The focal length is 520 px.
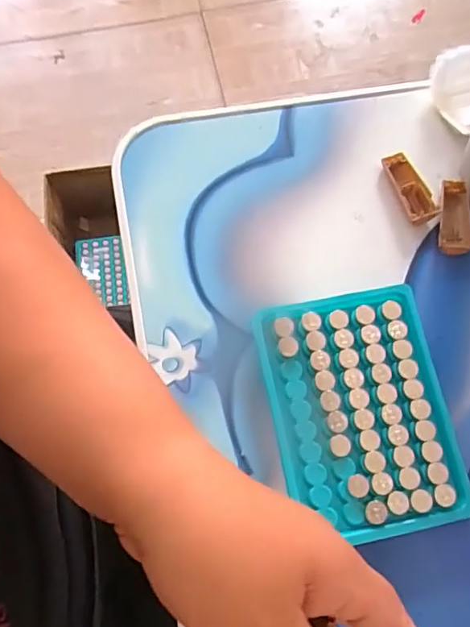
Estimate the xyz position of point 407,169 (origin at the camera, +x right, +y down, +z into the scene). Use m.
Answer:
(0.114, -0.094, 0.347)

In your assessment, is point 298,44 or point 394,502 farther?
point 298,44

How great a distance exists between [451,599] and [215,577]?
175mm

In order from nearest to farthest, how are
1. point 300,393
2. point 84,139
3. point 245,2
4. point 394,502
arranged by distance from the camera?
point 394,502, point 300,393, point 84,139, point 245,2

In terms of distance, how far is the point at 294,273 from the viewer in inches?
13.10

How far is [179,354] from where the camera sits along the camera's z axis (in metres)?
0.31

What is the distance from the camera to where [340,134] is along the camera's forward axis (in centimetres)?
36.3

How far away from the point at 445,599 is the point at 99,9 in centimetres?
119.9

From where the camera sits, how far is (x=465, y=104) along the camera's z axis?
36.0 centimetres

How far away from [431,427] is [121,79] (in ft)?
3.21

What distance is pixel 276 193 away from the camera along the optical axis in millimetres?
349

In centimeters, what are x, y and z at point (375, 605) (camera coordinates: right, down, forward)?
(5.4, 11.2, 19.2)

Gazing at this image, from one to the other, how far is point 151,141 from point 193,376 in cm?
16.5

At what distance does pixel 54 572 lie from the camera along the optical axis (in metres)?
0.29

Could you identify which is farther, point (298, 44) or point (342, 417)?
point (298, 44)

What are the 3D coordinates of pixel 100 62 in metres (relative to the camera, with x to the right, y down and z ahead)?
(-0.256, -0.477, 1.058)

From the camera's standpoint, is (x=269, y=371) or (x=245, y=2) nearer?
(x=269, y=371)

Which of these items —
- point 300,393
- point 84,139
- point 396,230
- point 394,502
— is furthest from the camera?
point 84,139

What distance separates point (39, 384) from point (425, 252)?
9.76 inches

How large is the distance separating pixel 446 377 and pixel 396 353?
4.3 centimetres

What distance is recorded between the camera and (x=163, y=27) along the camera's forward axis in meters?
1.11

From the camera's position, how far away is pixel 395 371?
0.941ft

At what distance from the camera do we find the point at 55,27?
3.636 ft
